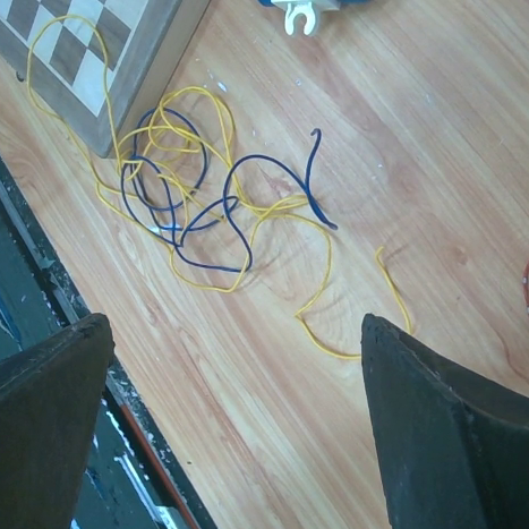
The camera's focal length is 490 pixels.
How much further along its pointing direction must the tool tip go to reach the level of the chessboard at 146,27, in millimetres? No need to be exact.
227
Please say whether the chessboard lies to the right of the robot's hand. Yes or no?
no
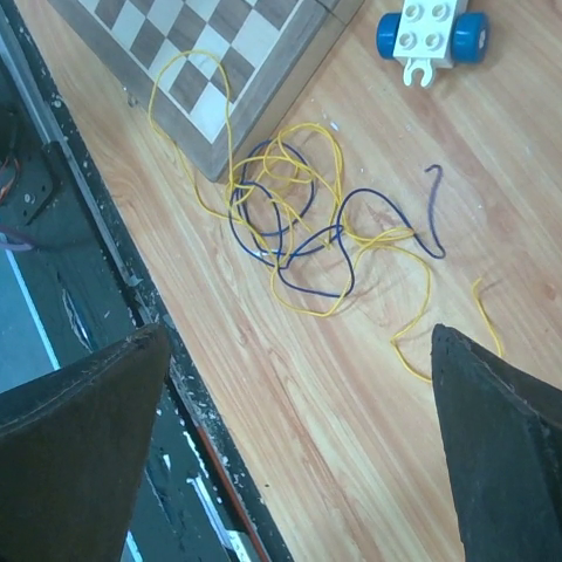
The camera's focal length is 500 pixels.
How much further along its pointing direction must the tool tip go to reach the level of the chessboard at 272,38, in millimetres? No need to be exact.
262
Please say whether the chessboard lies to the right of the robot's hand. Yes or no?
no
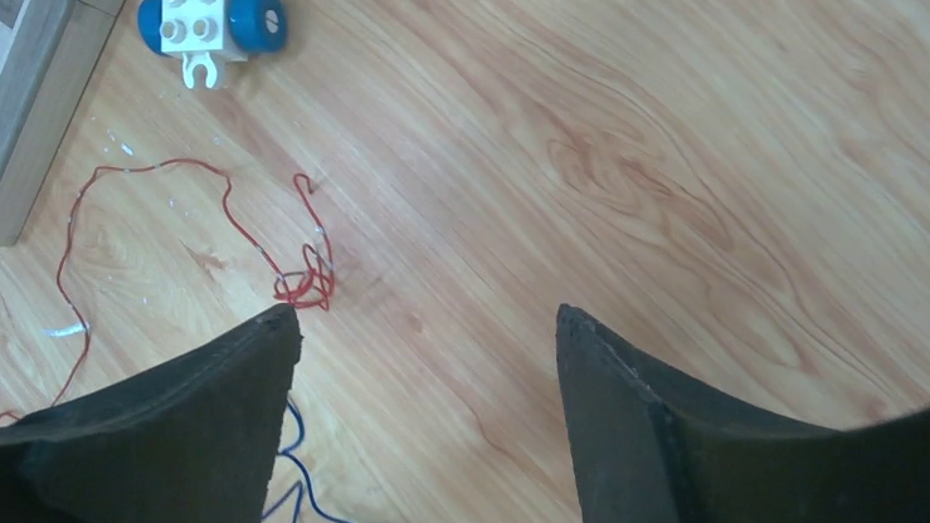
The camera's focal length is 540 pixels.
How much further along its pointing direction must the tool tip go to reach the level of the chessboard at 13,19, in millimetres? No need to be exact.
171
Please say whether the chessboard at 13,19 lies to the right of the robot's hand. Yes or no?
no
